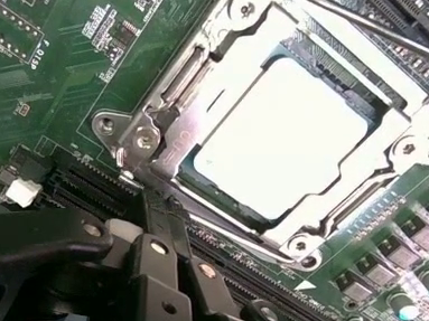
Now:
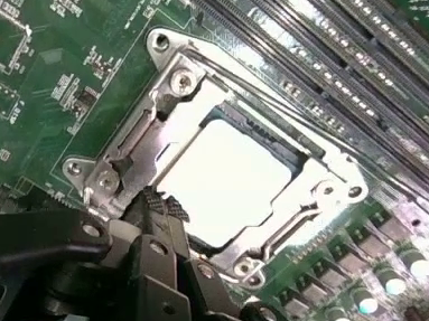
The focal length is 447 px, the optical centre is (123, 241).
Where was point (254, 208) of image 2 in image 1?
[318, 173]
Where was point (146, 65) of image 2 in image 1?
out of view
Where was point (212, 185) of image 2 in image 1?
[271, 142]
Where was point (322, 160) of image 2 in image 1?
[403, 112]
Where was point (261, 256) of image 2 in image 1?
[321, 231]
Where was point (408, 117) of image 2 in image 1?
out of view
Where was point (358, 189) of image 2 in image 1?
out of view
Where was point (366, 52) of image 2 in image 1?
out of view
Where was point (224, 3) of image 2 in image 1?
out of view
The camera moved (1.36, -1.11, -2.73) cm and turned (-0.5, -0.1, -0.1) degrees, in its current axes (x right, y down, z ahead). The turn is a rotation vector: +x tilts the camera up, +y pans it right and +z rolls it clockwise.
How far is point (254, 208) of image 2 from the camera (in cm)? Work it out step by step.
Match in image 1: (318, 173)
Lens distortion: small
Without the rotation = (318, 173) rotated by (0.5, 0.1, 0.1) degrees = (319, 169)
Shift in x = 319 - 254 = 65 px
Pixels from centre = 319 - 123 = 196 px
Depth = (focal length * move right - pixels from centre * move ahead) / shift = (447 * 1.36 - 196 * (-2.73)) / 65 = (607.92 - (-535.08)) / 65 = 1143 / 65 = 17.6 cm
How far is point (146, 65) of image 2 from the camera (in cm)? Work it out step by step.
Match in image 1: out of view, so can't triangulate
Depth by eye: about 15.0 cm
